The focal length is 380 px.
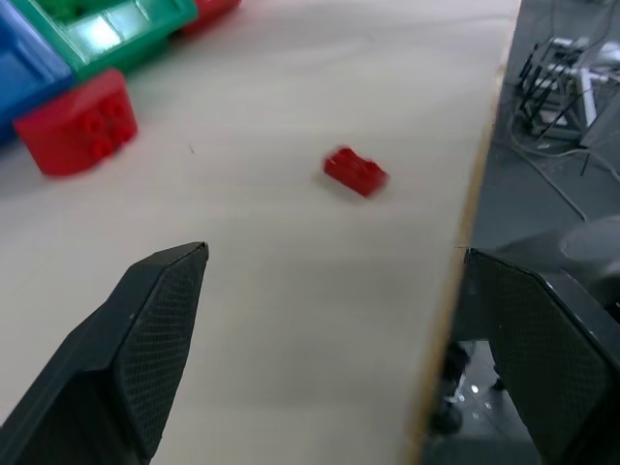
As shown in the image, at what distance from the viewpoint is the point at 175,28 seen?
0.913 feet

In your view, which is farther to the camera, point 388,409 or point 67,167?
point 67,167

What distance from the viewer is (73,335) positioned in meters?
0.061

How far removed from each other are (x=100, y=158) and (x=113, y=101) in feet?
0.102

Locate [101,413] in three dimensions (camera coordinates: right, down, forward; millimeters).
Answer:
(-32, 28, 58)

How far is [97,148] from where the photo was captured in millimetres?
201

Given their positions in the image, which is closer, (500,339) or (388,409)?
(500,339)

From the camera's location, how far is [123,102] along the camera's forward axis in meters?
0.208

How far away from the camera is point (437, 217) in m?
0.175

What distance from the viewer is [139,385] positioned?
0.063m

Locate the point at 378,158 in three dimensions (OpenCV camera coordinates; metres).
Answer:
(0.037, -0.041, 0.205)

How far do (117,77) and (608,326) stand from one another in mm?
239

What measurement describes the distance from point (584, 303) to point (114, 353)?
0.262 ft

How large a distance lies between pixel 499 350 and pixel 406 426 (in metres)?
0.040

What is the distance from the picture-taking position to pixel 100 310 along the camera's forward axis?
0.065 metres

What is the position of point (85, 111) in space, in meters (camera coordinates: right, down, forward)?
(-0.113, -0.062, 0.192)

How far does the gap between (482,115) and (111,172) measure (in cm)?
22.6

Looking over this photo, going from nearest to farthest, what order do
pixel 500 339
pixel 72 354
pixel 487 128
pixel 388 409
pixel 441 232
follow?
pixel 72 354 < pixel 500 339 < pixel 388 409 < pixel 441 232 < pixel 487 128

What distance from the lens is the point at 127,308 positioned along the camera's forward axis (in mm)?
64

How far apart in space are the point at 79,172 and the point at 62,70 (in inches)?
2.35

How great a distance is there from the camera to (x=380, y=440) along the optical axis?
10.4 cm

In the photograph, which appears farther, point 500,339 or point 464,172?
point 464,172

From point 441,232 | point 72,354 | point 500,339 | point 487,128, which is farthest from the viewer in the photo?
point 487,128
